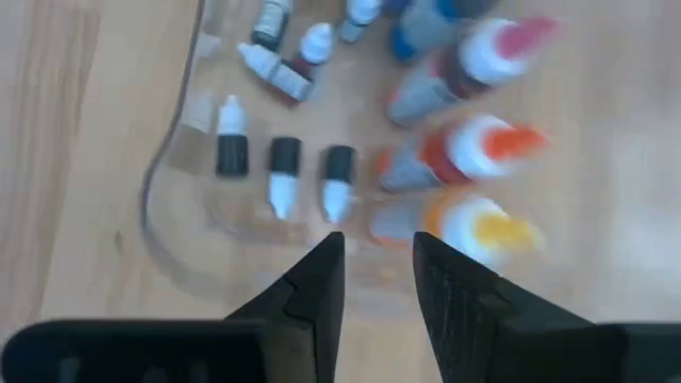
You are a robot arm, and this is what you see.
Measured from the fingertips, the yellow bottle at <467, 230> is 5.9 cm away.
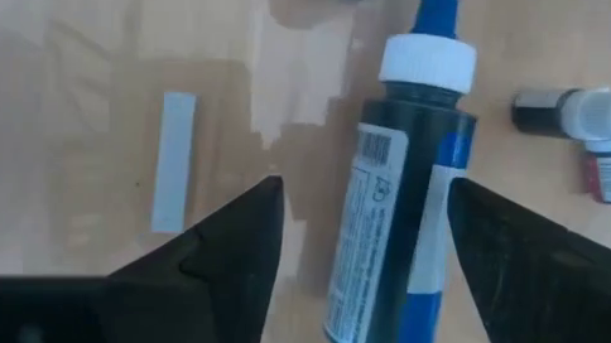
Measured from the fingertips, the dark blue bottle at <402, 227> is 1.1 cm away.
